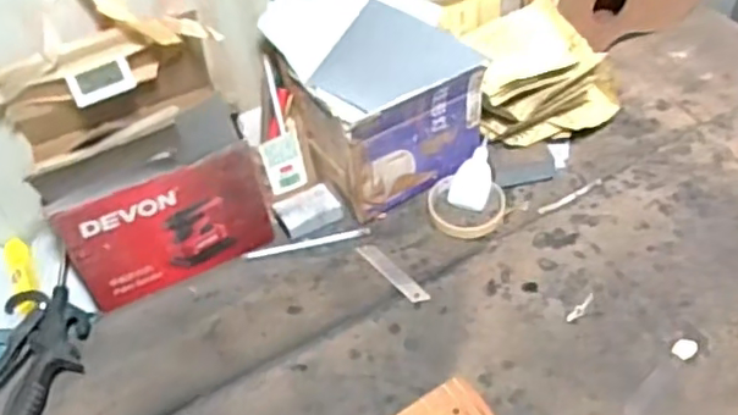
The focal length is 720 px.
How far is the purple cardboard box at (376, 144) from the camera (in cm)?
79.8
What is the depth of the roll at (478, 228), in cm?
79.7
